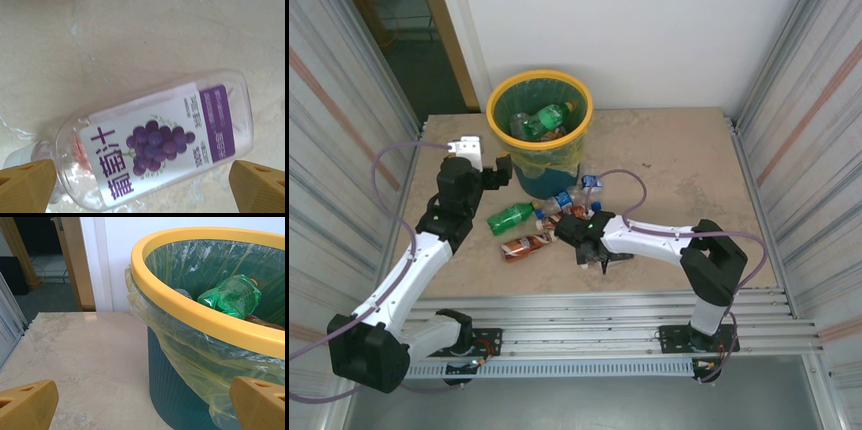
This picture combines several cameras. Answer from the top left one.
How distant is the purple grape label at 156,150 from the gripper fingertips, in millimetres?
19
